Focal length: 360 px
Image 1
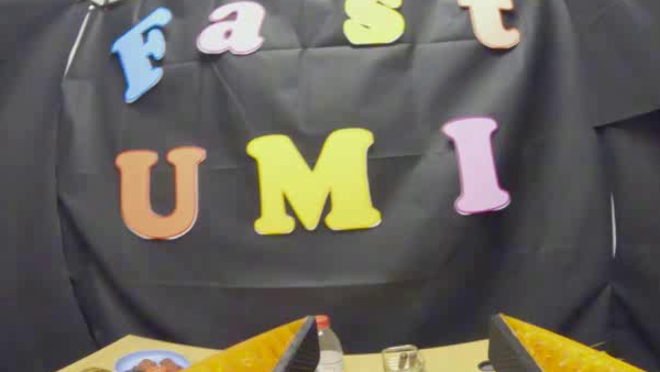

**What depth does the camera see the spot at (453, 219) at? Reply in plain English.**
I'd say 934 mm.

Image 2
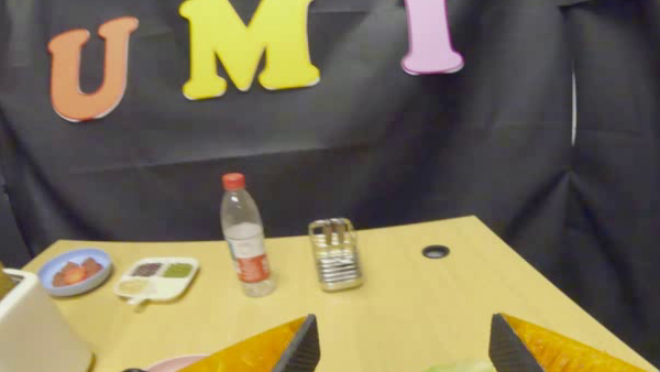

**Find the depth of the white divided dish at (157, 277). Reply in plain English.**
Roughly 619 mm.

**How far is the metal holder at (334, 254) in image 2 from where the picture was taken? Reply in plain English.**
The camera is 590 mm from the metal holder at (334, 254) in image 2.

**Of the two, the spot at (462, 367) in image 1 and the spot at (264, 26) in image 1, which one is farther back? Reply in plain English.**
The spot at (264, 26) in image 1 is farther.

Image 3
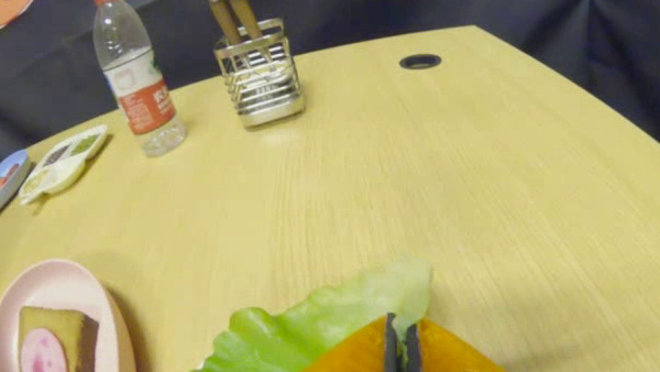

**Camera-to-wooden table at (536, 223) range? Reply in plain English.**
About 197 mm from the camera.

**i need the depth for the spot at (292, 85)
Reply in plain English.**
It's roughly 375 mm from the lens.

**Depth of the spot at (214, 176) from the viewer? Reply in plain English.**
It's about 341 mm away.

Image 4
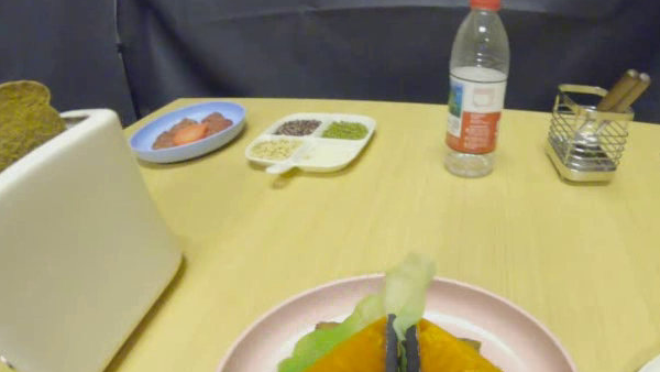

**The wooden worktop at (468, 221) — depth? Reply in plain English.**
The camera is 328 mm from the wooden worktop at (468, 221).

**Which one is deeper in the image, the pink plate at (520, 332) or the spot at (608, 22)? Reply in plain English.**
That's the spot at (608, 22).

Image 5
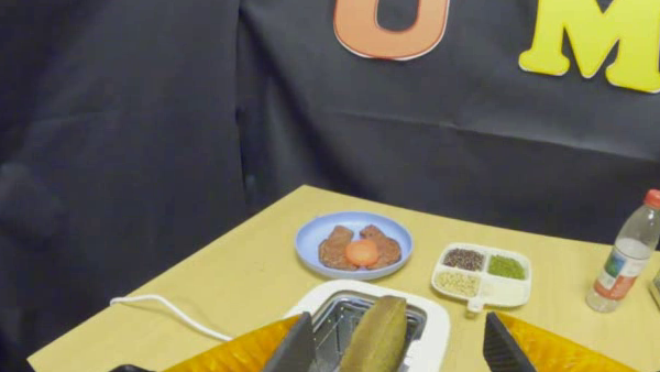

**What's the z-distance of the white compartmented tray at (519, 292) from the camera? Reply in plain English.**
About 468 mm.

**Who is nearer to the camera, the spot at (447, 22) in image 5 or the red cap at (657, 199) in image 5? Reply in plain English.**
Closer: the red cap at (657, 199) in image 5

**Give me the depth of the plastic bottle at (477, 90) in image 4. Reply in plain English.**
The depth is 330 mm.

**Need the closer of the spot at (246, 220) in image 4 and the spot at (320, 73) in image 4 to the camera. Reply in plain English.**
The spot at (246, 220) in image 4 is closest.

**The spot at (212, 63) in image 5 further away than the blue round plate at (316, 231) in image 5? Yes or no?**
Yes.

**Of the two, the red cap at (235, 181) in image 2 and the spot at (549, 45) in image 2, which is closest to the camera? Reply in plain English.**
The red cap at (235, 181) in image 2 is closer.

